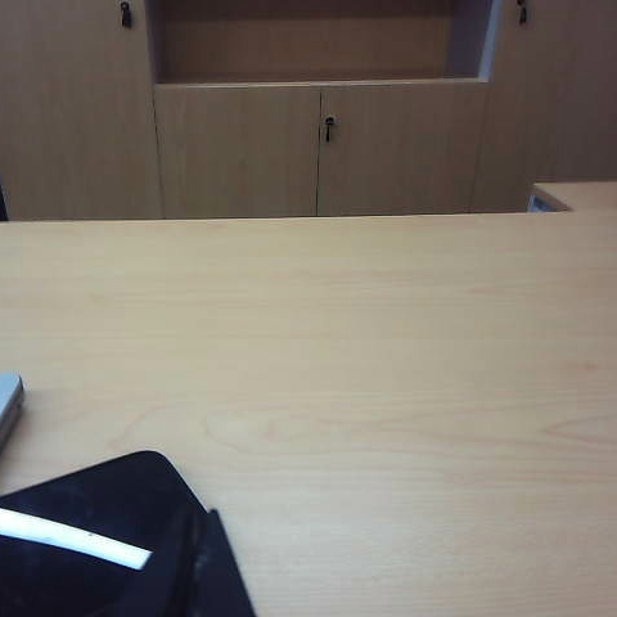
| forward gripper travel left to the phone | 10.6 cm. |
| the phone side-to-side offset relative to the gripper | 8.3 cm to the left. |
